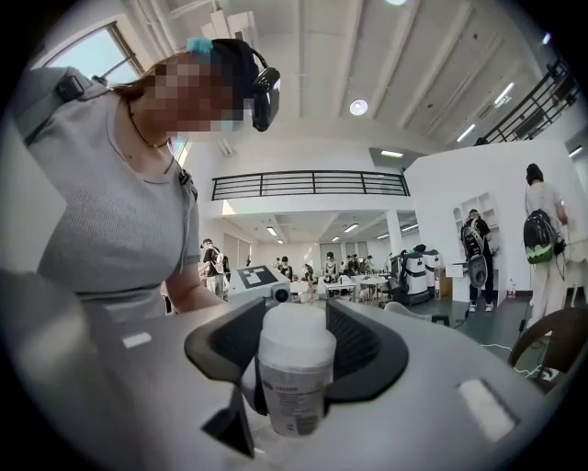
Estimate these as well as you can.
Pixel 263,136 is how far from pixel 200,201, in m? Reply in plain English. Measured point to point, pixel 200,201 and pixel 263,136 are 3.02 m apart.
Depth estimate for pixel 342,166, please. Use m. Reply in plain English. In this image, the depth of pixel 342,166 is roughly 3.93 m.
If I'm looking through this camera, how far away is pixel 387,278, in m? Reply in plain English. From where the picture was taken, pixel 387,278 is about 2.27 m away.
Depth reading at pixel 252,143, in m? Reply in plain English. From where the picture was taken, pixel 252,143 is about 4.17 m away.
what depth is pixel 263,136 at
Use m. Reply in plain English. Pixel 263,136 lies at roughly 4.22 m from the camera.
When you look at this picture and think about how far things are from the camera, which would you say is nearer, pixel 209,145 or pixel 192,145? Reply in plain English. Out of pixel 209,145 and pixel 192,145, closest to the camera is pixel 192,145.
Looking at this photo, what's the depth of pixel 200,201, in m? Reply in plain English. The photo places pixel 200,201 at a depth of 3.25 m.
